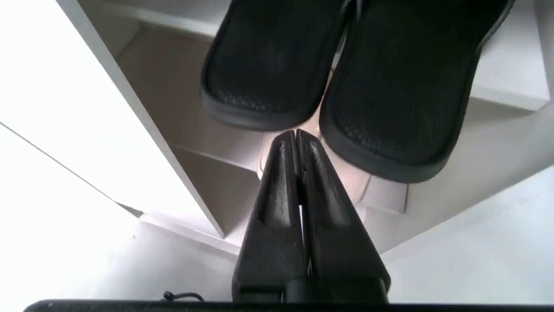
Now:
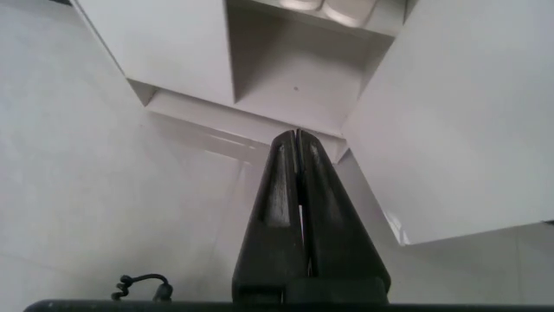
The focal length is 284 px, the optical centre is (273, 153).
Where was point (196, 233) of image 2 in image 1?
out of view
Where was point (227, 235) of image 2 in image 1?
out of view
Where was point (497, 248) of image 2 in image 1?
out of view
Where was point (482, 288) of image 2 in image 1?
out of view
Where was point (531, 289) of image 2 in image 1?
out of view
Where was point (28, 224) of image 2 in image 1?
out of view
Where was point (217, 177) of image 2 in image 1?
hidden
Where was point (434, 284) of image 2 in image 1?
out of view
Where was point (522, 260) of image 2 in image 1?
out of view
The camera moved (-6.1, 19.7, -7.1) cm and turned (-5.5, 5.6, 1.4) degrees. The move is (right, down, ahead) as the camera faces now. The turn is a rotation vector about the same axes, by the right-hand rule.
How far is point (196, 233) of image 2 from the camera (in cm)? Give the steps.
Match in image 1: out of view, so can't triangulate
Depth by eye ≈ 66.8 cm
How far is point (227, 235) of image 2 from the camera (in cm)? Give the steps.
Match in image 1: out of view, so can't triangulate
Depth by eye ≈ 66.5 cm
